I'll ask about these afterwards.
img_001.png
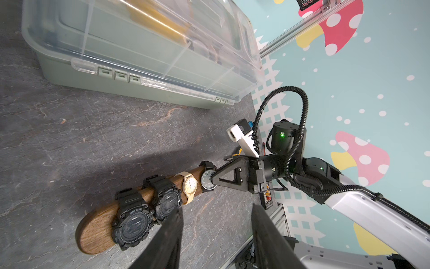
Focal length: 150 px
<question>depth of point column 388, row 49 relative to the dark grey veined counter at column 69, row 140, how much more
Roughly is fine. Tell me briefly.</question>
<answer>27 cm behind.</answer>
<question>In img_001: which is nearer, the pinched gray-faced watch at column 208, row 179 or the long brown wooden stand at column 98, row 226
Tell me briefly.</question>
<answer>The long brown wooden stand is closer to the camera.</answer>
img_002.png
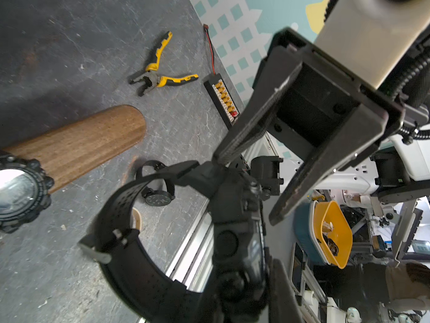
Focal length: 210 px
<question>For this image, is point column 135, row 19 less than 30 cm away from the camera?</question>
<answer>no</answer>
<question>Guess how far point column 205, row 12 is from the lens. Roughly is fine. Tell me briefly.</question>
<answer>Roughly 61 cm.</answer>
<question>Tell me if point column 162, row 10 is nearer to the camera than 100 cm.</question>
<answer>yes</answer>
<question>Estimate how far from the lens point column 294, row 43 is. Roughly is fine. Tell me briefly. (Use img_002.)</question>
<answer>Approximately 14 cm.</answer>
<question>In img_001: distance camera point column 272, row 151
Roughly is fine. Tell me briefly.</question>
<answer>Close to 38 cm.</answer>
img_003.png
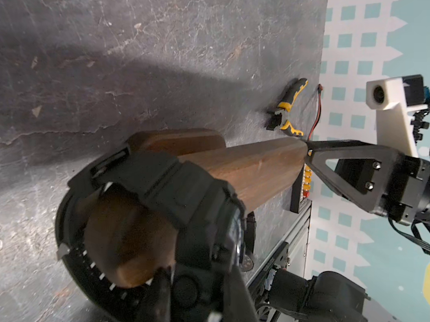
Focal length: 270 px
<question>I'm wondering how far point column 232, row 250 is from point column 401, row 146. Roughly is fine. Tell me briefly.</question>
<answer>roughly 31 cm</answer>
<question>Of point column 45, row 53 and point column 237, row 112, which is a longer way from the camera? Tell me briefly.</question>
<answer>Point column 237, row 112 is deeper.</answer>
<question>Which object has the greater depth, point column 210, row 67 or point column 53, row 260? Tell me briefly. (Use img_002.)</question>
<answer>Farther: point column 210, row 67</answer>
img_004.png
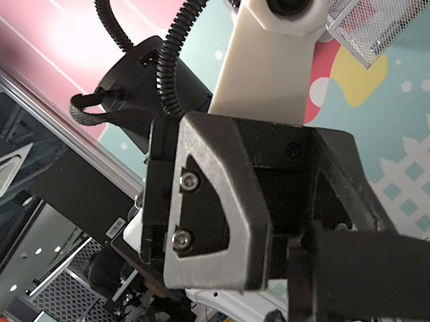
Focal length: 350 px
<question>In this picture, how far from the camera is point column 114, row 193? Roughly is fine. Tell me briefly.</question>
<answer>About 98 cm.</answer>
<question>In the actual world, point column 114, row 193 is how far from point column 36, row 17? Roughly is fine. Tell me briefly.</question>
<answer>They're about 41 cm apart.</answer>
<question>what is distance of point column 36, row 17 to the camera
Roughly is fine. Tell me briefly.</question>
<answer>Somewhere near 79 cm.</answer>
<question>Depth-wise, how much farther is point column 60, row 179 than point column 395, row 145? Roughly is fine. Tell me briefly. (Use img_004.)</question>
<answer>Approximately 34 cm.</answer>
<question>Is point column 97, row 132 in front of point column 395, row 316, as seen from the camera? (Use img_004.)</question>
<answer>no</answer>
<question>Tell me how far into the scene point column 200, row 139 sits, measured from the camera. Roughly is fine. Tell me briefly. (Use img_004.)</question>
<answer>14 cm from the camera.</answer>
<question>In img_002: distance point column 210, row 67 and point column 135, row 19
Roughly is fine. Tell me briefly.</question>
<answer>roughly 21 cm</answer>
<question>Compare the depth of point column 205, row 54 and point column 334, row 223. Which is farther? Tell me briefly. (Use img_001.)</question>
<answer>Point column 334, row 223 is further away.</answer>
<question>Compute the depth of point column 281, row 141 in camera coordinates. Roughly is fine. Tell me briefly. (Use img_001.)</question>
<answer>Point column 281, row 141 sits about 34 cm away.</answer>
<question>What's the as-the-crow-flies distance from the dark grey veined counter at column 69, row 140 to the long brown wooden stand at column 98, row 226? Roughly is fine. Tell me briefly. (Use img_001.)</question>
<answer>Roughly 15 cm.</answer>
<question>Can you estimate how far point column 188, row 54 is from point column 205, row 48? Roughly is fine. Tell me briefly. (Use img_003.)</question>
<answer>Roughly 3 cm in a straight line.</answer>
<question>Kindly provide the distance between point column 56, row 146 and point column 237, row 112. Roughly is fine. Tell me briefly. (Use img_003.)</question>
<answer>Approximately 22 cm.</answer>
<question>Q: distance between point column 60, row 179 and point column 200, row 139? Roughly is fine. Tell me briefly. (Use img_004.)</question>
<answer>It comes to 90 cm.</answer>
